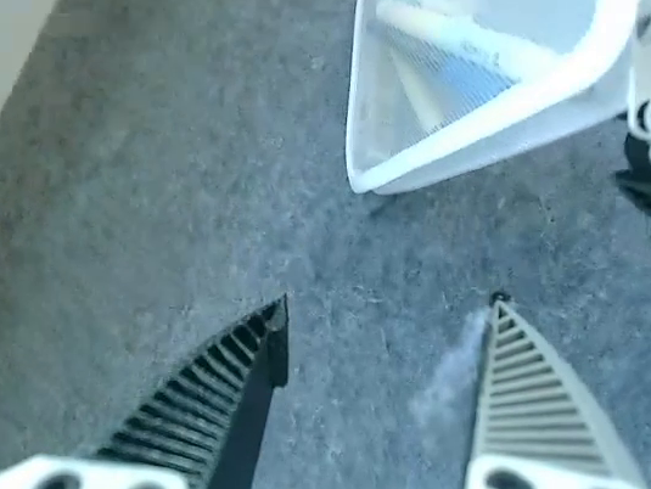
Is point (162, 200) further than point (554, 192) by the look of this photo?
Yes

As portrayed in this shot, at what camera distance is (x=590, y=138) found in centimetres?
31.0

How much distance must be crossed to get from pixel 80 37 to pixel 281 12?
174 mm

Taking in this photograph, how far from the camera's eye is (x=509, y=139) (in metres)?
0.208

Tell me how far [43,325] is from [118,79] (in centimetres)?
19.3

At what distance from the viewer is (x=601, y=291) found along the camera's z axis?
0.982 feet

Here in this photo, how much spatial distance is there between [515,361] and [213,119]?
0.324m

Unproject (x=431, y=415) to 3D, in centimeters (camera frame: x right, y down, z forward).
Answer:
(6.0, 9.6, 31.7)

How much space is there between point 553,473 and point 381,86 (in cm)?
28.5

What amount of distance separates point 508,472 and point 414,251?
259mm

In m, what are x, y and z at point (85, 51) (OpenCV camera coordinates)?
(-0.190, -0.153, 0.429)

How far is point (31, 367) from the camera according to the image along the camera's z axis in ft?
1.323

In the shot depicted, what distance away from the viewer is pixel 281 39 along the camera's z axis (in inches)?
14.87

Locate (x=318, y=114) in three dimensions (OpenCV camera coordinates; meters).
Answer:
(-0.005, -0.086, 0.362)

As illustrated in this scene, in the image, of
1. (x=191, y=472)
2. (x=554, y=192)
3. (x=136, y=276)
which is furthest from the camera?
(x=136, y=276)

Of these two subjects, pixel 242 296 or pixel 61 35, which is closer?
pixel 242 296

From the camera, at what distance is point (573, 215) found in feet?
1.010

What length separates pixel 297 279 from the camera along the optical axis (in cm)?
35.1

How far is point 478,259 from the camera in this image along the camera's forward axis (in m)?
0.320

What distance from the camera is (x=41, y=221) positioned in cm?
41.9

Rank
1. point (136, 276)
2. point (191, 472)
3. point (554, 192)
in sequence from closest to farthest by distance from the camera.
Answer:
point (191, 472)
point (554, 192)
point (136, 276)

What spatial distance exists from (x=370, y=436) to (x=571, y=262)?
14.9cm
